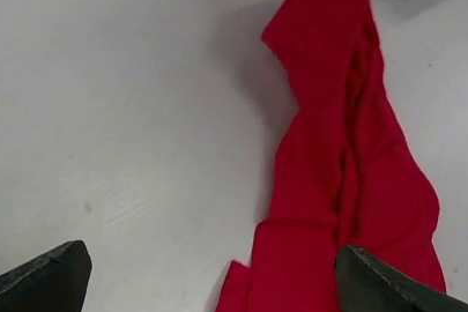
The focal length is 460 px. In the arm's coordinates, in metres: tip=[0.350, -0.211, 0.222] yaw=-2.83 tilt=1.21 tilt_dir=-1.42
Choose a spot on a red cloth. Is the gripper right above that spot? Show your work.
Red cloth: pixel (348, 182)
Where the gripper would land: (111, 301)
Error right in the image ~ 0.205 m
Error up in the image ~ 0.115 m
Image right, in the arm's axes = (cos(yaw), sin(yaw)) = (cos(-2.83), sin(-2.83)) = (-0.952, -0.307)
Image up, in the arm's axes = (-sin(yaw), cos(yaw)) = (0.307, -0.952)
Move = error right * image right + error up * image up = 0.205 * (-0.952, -0.307) + 0.115 * (0.307, -0.952) = (-0.160, -0.172) m
New position = tip + move = (0.350, -0.211) + (-0.160, -0.172) = (0.190, -0.383) m
Distance to move = sqrt((-0.160)**2 + (-0.172)**2) = 0.235 m
Lined up (within 0.02 m)? 0.235 >= 0.02, so no
